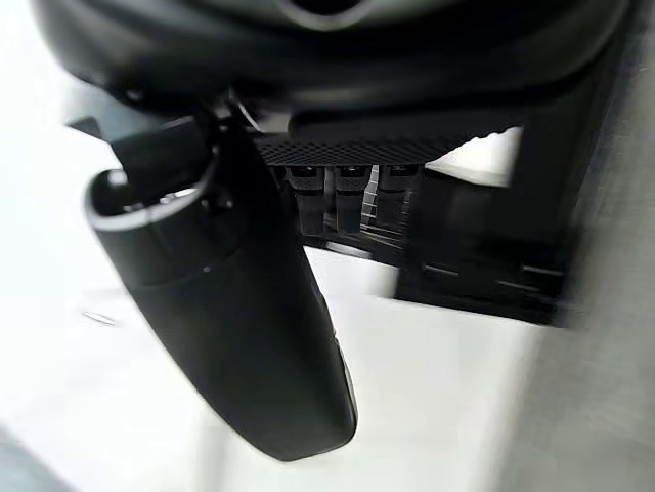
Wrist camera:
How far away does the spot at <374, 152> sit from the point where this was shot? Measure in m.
0.065
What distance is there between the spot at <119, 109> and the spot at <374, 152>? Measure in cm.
4.5
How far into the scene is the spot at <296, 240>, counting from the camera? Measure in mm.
63
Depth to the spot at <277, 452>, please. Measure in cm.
8.1
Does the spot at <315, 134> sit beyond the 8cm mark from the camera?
no
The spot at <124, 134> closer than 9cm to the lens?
yes
